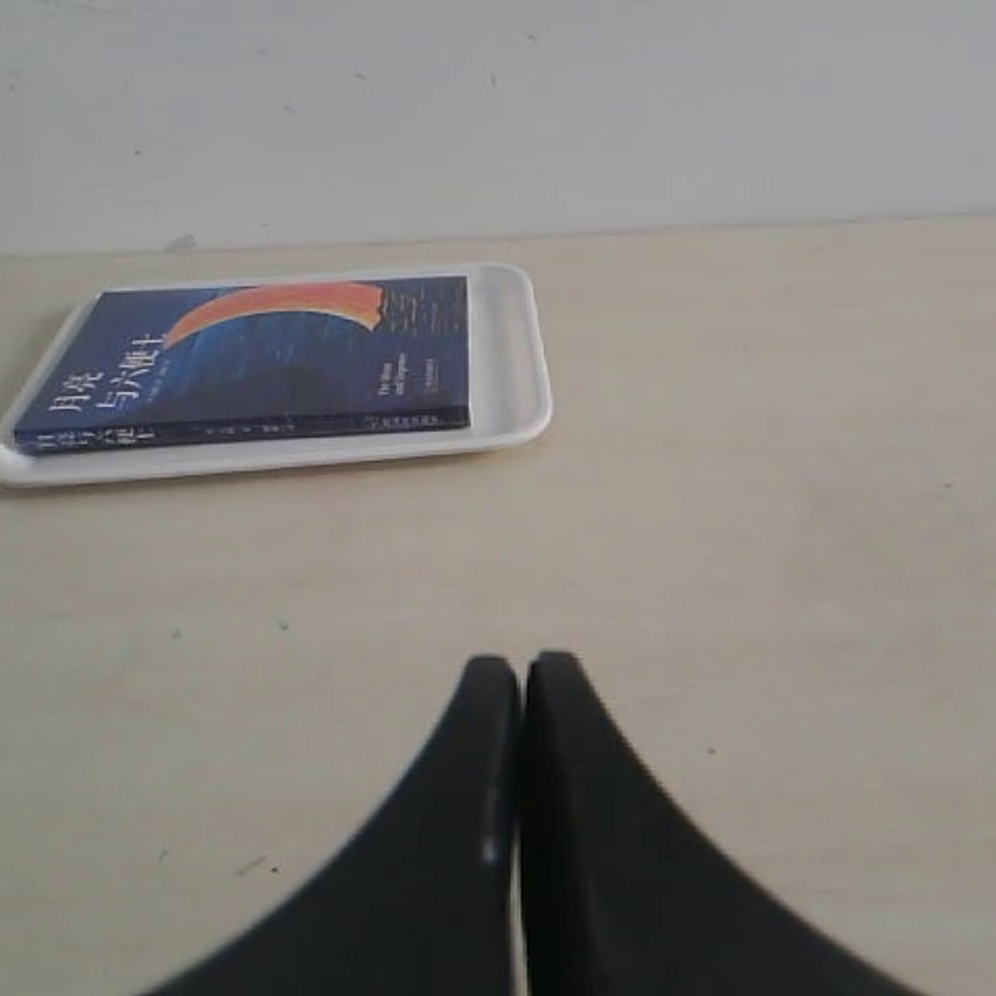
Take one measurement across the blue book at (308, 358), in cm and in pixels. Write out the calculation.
Physical span ≈ 21.0 cm
Edges: (50, 374), (467, 349)
Apparent span = √((467 - 50)² + (374 - 349)²) = 418 px
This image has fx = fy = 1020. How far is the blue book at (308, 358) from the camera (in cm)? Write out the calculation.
Distance = focal length × physical span / apparent span = 1020 × 21.0 / 418 = 51.2 cm
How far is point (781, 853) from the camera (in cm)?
30.0
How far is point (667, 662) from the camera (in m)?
0.36
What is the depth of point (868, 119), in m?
0.63
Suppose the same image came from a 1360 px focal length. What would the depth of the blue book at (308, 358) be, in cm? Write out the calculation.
Distance = focal length × physical span / apparent span = 1360 × 21.0 / 418 = 68.3 cm
